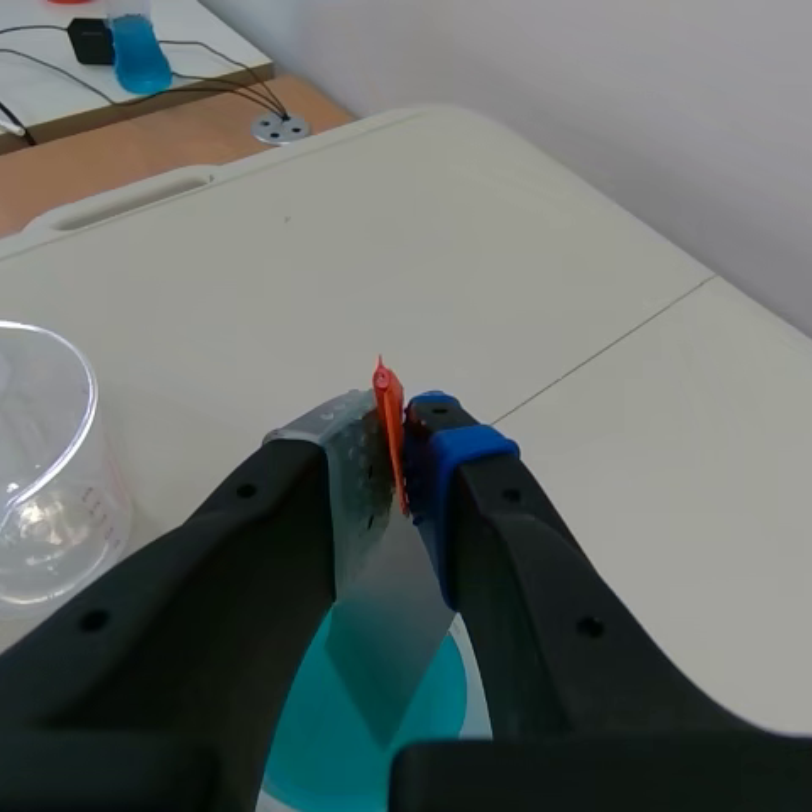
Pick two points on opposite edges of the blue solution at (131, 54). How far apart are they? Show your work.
Physical size ≈ 5.6 cm
Opposite edges: (116, 58), (161, 49)
Size in the image = √((161 - 116)² + (58 - 49)²) = 46 px
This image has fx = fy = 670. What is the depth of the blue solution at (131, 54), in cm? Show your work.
Distance from the camera = focal length × physical size / size in the image = 670 × 5.6 / 46 = 81.6 cm
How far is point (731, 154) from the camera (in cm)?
52.7
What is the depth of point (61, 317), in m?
0.349
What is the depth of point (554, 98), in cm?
63.1
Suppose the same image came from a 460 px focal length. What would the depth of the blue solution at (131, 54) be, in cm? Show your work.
Distance from the camera = focal length × physical size / size in the image = 460 × 5.6 / 46 = 56.0 cm
